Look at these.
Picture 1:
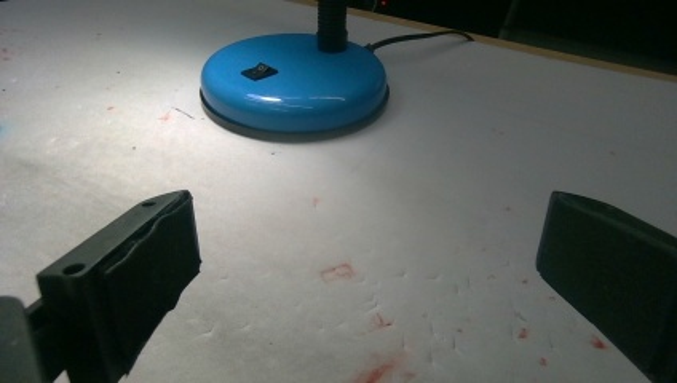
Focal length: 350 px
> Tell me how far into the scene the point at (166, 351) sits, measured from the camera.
about 12.2 cm
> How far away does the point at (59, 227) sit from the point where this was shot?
about 16.1 cm
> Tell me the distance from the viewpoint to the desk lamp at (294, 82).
about 23.0 cm
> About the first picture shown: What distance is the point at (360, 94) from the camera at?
about 22.9 cm
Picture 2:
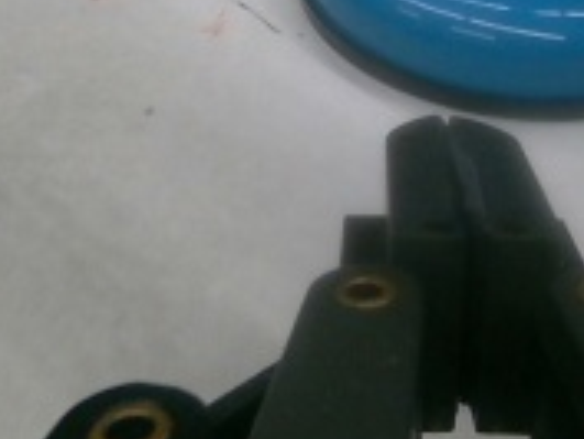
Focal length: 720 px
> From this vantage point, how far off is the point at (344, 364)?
about 6.3 cm
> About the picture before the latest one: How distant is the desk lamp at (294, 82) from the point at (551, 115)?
about 19.7 cm
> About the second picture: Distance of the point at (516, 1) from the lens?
about 16.7 cm
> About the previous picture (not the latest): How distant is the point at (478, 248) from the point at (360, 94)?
about 12.3 cm
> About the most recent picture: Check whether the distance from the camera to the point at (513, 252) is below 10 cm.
yes
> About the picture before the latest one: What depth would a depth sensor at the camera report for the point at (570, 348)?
about 12.9 cm
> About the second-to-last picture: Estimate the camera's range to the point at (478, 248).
about 16.3 cm
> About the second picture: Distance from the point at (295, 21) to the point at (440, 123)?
about 12.0 cm
